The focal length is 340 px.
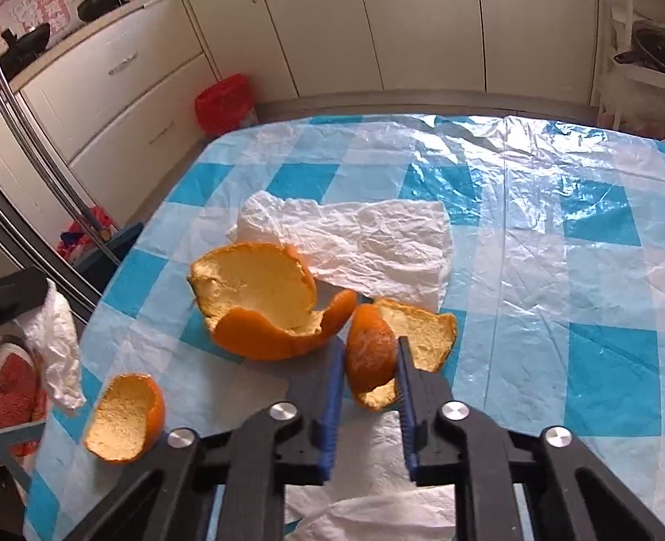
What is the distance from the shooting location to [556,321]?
135 mm

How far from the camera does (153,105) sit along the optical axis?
1.029 m

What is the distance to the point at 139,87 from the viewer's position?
95.5cm

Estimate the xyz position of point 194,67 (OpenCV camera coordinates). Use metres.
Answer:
(-0.607, -0.839, 1.133)

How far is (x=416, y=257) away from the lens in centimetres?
17.6

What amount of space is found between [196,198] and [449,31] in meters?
0.966

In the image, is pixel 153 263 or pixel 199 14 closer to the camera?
pixel 153 263

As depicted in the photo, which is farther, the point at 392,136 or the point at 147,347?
the point at 392,136

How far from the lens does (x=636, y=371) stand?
0.103 metres

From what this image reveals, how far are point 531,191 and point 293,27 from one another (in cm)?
117.6

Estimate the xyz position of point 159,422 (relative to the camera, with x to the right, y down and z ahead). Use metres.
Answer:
(-0.094, 0.080, 0.148)

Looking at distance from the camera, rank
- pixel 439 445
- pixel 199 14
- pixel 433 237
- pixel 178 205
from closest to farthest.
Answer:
pixel 439 445 → pixel 433 237 → pixel 178 205 → pixel 199 14

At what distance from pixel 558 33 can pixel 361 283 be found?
3.407 feet

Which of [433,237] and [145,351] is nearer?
[433,237]

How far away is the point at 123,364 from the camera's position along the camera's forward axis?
7.84 inches

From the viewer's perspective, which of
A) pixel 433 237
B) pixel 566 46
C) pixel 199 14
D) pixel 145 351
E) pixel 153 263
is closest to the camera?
pixel 433 237

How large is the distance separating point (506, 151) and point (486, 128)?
0.035m

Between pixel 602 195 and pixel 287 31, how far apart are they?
1.221 m

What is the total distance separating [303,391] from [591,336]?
13.6 centimetres

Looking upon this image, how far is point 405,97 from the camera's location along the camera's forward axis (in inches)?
42.26

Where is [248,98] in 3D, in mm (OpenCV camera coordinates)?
(-352, -683, 1196)

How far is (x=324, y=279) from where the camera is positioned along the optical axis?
184 millimetres

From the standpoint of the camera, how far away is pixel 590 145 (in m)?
0.191
